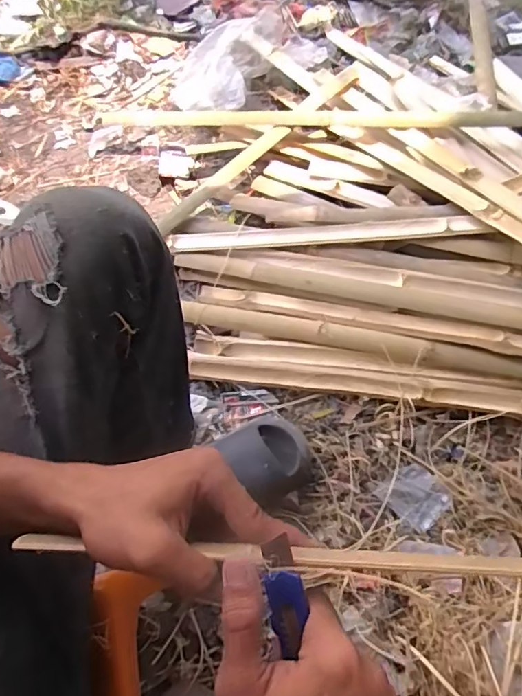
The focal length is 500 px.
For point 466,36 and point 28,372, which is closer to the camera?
point 28,372

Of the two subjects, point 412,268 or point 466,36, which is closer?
point 412,268

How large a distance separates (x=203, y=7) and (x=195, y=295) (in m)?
0.847

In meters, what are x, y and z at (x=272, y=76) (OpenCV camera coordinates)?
(0.027, -0.647, 1.163)

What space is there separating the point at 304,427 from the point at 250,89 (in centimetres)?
83.3

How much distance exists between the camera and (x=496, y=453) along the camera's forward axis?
0.798 m

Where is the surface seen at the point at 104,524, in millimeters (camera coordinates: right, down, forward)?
(-91, 102, 294)

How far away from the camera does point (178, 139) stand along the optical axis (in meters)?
1.065

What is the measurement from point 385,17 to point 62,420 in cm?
138.2

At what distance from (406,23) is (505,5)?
308mm

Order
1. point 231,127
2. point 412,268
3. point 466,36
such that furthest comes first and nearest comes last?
point 466,36
point 231,127
point 412,268

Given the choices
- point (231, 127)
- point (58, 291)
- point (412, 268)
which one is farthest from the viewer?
point (231, 127)

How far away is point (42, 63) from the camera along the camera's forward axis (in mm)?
1153

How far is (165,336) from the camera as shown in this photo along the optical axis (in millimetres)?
500

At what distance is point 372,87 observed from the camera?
1013 mm

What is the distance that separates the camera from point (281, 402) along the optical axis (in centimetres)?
82.9

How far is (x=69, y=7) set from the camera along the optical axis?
1.255 m

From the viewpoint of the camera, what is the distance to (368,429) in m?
0.811

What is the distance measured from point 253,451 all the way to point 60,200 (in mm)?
492

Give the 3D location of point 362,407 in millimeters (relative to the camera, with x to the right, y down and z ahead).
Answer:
(166, 96, 816)

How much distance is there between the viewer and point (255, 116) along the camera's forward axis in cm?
96.4

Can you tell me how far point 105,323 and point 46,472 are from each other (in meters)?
0.127

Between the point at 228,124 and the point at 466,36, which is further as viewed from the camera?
the point at 466,36
